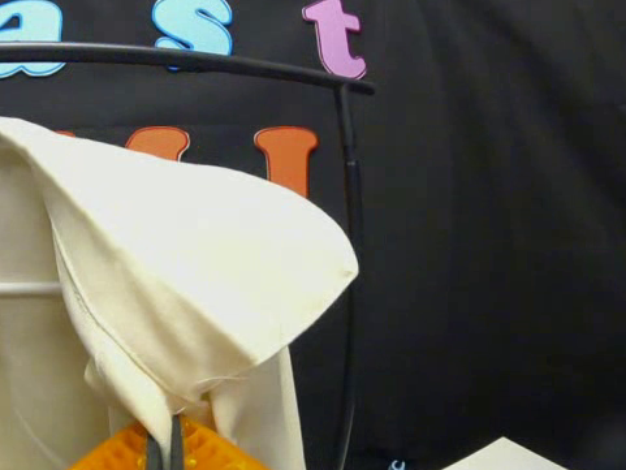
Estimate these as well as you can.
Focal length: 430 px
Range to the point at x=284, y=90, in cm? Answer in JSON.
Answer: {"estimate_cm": 96}
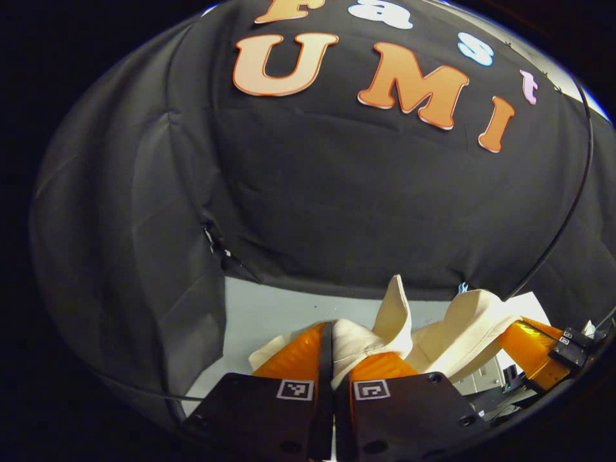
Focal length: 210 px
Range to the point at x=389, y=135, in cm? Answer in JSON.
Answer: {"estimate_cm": 55}
